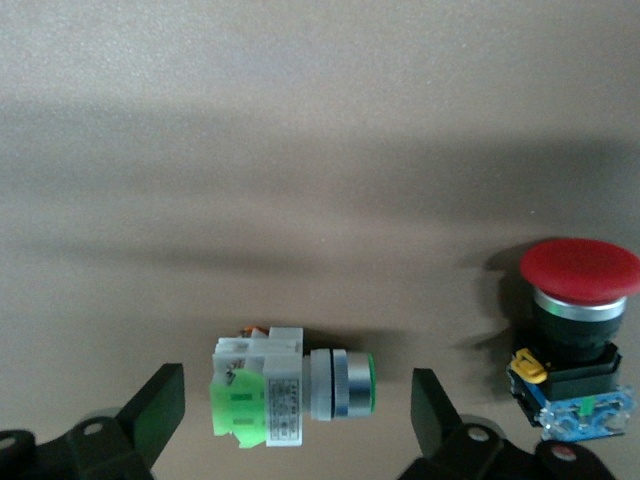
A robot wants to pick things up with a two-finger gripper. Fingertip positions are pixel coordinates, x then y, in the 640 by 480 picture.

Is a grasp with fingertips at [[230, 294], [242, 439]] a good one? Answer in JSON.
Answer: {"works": true}

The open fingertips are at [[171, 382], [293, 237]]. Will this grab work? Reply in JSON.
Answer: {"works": false, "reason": "slips"}

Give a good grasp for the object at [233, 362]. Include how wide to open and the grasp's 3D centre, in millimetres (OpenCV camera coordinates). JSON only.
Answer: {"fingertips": [[233, 439], [356, 297]], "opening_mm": 90, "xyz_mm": [-14, 55, 164]}

